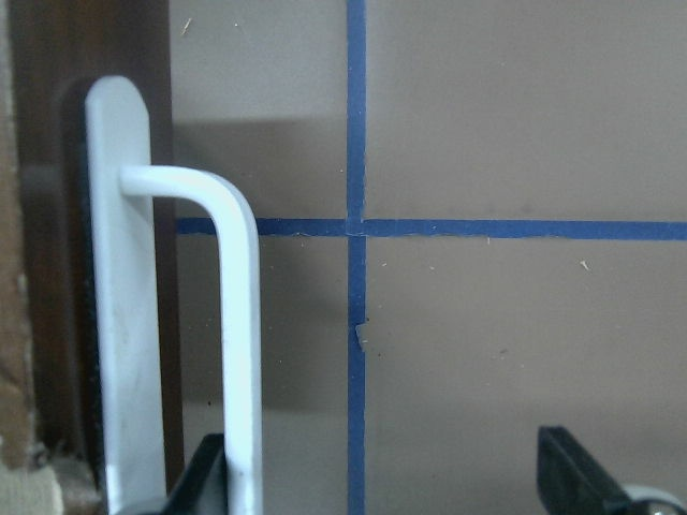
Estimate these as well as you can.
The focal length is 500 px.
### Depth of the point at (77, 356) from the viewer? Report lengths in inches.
4.8in

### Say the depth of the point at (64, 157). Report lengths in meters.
0.117m

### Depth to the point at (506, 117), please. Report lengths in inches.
10.2in

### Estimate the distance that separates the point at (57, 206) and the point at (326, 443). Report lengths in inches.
8.6in

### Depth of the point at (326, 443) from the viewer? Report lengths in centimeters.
28.8cm

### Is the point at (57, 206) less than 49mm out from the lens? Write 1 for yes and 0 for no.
0

